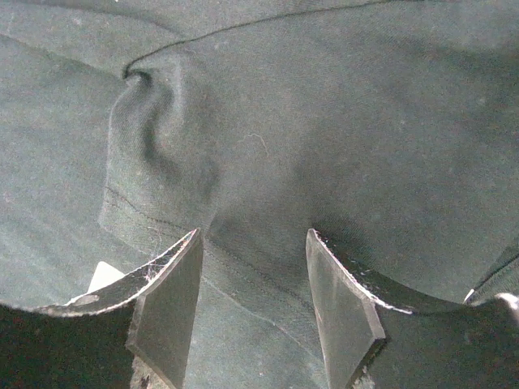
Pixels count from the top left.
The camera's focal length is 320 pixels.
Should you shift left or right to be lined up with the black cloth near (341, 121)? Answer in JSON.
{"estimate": "right"}
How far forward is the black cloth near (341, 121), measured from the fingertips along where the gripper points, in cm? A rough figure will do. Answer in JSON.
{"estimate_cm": 3}
